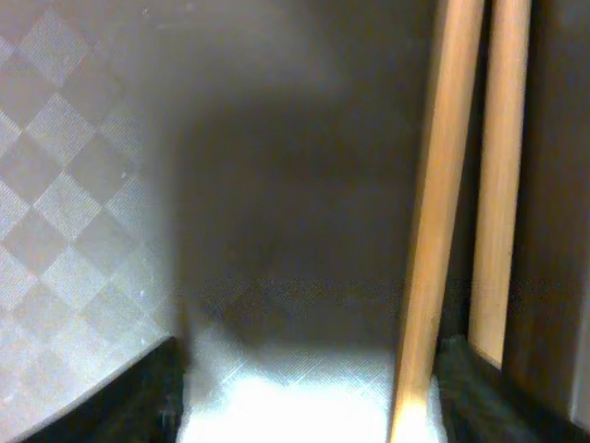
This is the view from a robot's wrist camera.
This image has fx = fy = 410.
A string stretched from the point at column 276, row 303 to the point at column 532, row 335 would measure 0.061 meters.
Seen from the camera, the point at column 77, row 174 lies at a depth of 0.098 meters.
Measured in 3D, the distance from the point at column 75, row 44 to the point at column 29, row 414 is 0.095 meters.
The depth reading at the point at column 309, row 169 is 0.095 meters.
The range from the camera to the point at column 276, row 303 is 0.100 meters.
